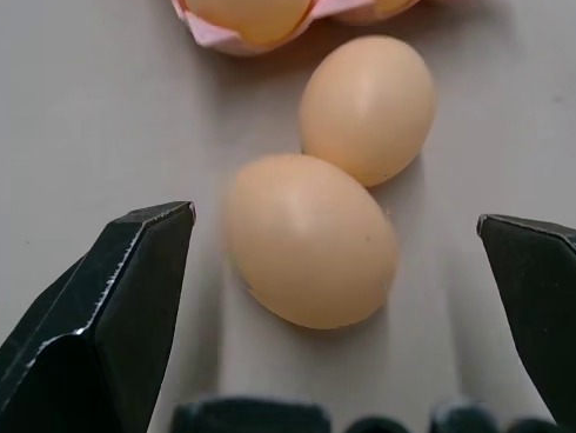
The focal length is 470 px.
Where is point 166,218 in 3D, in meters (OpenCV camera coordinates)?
(-0.022, 0.000, 0.084)

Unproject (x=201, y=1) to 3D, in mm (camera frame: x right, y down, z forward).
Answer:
(-24, -60, 127)

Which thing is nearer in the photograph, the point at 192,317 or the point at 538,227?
the point at 538,227

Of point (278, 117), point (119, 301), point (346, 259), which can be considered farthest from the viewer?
point (278, 117)

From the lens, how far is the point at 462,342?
12.2cm

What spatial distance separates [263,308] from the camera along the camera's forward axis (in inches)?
4.71

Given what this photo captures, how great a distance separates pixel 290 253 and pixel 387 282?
0.024 meters

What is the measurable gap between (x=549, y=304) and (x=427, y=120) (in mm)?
65

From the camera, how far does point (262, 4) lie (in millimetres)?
124

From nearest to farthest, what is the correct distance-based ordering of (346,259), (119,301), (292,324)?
(119,301) < (346,259) < (292,324)

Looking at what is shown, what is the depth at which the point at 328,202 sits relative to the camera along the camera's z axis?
10.1 centimetres

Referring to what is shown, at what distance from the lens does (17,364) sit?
0.183 feet

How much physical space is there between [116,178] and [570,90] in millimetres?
164

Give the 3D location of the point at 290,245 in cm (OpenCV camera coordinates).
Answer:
(0.1, 0.6, 10.0)

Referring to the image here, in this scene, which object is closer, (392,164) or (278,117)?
(392,164)

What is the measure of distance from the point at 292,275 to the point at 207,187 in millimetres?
45

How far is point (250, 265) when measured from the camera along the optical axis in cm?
10.6

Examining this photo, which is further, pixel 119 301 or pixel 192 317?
pixel 192 317

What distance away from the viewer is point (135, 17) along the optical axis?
15.5 cm

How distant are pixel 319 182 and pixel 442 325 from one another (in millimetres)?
53

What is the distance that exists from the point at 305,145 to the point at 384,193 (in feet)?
0.097

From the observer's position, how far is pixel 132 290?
67 mm

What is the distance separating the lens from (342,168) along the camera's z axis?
4.71 inches
